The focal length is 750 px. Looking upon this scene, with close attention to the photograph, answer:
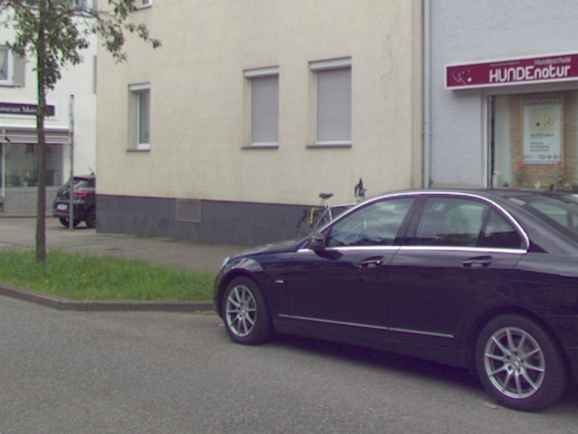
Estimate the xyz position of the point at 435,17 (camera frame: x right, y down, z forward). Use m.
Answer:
(2.13, -2.80, 10.49)

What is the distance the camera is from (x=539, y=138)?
9.75 m

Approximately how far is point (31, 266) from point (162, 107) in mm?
5338

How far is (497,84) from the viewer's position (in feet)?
32.7

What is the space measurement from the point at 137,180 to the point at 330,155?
17.8 ft

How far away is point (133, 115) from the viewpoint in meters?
16.0

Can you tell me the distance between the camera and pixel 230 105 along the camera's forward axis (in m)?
13.4

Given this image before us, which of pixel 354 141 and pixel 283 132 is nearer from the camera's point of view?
pixel 354 141

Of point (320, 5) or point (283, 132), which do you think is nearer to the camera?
point (320, 5)

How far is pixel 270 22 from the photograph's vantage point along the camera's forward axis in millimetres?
12542

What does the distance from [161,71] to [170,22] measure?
957 mm

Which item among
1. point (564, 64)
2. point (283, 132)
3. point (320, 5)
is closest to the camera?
point (564, 64)

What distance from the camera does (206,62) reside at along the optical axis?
545 inches

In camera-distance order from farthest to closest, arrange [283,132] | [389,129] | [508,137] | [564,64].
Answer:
[283,132] → [389,129] → [508,137] → [564,64]

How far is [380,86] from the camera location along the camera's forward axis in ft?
35.7

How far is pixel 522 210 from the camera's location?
4993 mm

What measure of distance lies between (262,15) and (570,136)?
5781 millimetres

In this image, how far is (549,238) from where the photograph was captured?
4.80 metres

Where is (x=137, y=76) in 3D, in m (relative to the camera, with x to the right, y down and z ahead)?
(-3.11, -2.83, 15.56)

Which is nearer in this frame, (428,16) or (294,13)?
(428,16)

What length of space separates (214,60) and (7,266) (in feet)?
17.3

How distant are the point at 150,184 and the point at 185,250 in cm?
353

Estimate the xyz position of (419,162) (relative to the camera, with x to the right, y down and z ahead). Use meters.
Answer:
(1.91, -0.77, 10.72)
